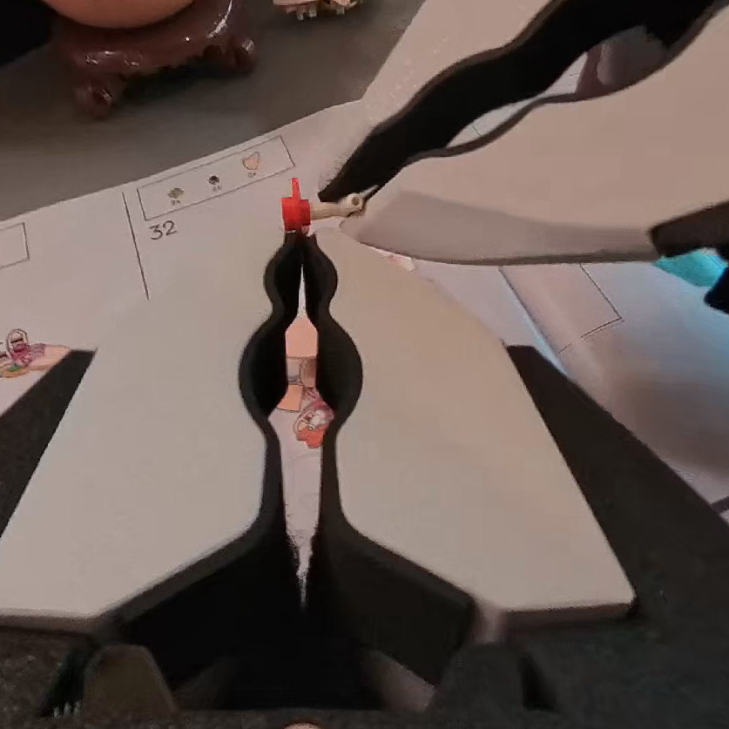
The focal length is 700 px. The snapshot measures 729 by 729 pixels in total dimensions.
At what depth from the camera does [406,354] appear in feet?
0.31

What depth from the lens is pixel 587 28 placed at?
0.365 ft

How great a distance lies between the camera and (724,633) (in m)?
0.07

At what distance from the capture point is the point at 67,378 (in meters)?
0.09

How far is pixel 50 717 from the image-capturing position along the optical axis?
0.06 metres

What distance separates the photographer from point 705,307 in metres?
0.20
